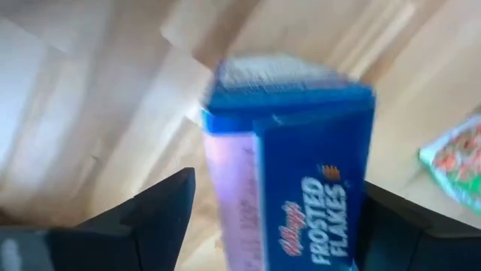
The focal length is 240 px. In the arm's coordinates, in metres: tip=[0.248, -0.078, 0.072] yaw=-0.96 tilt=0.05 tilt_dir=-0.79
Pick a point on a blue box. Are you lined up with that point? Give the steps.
Blue box: pixel (293, 165)
Where the gripper would land: (264, 180)
Error right in the image ~ 0.001 m
Error up in the image ~ 0.028 m
Image right, in the arm's axes = (cos(yaw), sin(yaw)) = (cos(-0.96), sin(-0.96)) = (0.574, -0.819)
Image up, in the arm's axes = (-sin(yaw), cos(yaw)) = (0.819, 0.574)
Move = error right * image right + error up * image up = 0.001 * (0.574, -0.819) + 0.028 * (0.819, 0.574) = (0.024, 0.015) m
Target = tip + move = (0.248, -0.078) + (0.024, 0.015) = (0.272, -0.063) m
Length of the move = sqrt(0.024**2 + 0.015**2) = 0.028 m
Lined up (within 0.02 m)? 0.028 >= 0.02, so no
